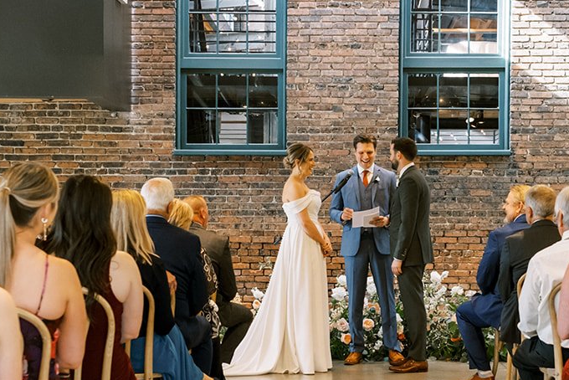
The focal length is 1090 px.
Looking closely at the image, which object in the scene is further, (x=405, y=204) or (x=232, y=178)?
(x=232, y=178)

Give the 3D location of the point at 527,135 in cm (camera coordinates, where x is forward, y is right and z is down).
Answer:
(1028, 231, -52)

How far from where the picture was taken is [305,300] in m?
7.83

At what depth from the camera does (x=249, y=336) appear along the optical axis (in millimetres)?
7969

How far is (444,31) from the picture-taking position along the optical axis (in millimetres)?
10470

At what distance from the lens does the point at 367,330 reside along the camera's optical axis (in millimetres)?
8411

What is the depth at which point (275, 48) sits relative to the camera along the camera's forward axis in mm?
10493

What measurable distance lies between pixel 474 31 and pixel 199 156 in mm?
2903

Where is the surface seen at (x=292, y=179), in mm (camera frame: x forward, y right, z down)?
(7965, 61, -75)

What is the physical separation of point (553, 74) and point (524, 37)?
45 cm

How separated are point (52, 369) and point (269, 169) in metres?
6.98

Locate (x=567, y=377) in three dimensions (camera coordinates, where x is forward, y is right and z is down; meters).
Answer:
(4.34, 1.15, 0.76)

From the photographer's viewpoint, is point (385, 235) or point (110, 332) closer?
point (110, 332)

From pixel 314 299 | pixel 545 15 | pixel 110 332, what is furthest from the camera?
pixel 545 15

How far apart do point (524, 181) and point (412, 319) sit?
2.93 metres

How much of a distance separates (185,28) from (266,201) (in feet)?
5.99

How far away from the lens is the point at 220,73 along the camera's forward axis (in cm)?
1054

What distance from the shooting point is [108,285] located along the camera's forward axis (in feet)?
14.1

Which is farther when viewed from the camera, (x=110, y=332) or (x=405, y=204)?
(x=405, y=204)

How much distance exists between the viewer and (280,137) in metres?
10.5

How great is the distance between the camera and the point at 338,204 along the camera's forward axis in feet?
27.5

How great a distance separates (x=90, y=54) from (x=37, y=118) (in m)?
1.65

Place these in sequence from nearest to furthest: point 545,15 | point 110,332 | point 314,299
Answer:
point 110,332 < point 314,299 < point 545,15
